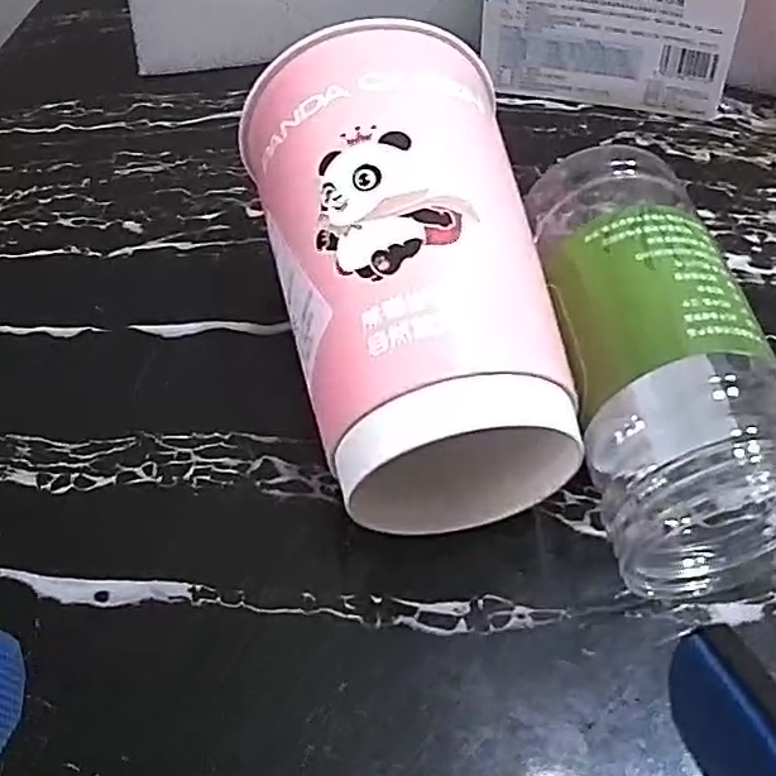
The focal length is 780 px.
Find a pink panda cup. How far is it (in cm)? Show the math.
Position in the image: (367, 137)
Opposite edges: (288, 309), (532, 241)
Span in the image = sqrt((532 - 288)^2 + (309 - 241)^2) = 253 px
Actual span: about 6.6 cm
Depth = focal length * actual span / span in the image = 780 * 6.6 / 253 = 20.3 cm
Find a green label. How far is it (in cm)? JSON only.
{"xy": [641, 284], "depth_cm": 19.2}
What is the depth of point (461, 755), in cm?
17.5
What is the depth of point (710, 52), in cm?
30.9
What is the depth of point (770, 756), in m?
0.077
